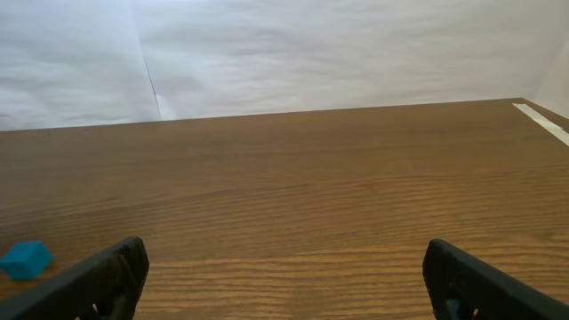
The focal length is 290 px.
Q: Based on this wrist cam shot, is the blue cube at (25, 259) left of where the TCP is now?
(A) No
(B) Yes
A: (B) Yes
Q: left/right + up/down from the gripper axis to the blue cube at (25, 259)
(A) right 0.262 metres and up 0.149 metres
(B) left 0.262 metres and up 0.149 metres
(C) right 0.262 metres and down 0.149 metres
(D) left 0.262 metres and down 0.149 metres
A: (D) left 0.262 metres and down 0.149 metres
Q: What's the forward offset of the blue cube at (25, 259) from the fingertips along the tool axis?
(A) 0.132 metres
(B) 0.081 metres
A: (A) 0.132 metres
